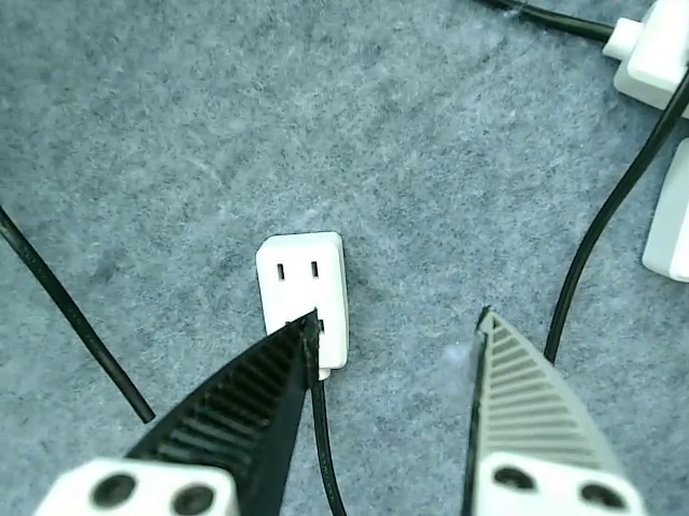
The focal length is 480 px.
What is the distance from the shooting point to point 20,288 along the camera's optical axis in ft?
0.641

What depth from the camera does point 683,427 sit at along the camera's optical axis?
0.670 ft

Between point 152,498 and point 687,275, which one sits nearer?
point 152,498

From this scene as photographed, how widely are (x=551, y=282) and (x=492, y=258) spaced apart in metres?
0.025

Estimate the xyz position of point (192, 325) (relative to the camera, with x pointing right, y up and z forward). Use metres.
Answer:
(-0.062, -0.027, 0.198)

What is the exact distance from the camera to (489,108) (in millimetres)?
172

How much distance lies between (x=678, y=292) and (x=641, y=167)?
58mm

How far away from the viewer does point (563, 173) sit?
0.587ft

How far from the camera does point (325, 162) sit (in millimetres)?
179

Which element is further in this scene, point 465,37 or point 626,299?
point 626,299

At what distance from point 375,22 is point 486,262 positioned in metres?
0.096

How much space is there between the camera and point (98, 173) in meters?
0.181

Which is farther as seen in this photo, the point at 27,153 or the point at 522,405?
the point at 27,153

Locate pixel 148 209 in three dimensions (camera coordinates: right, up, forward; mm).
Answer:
(-75, 18, 185)

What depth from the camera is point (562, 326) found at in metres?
0.191

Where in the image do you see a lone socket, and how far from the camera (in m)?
[304, 290], 0.172 m

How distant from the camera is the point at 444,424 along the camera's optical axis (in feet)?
0.684

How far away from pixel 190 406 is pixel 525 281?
0.141 m
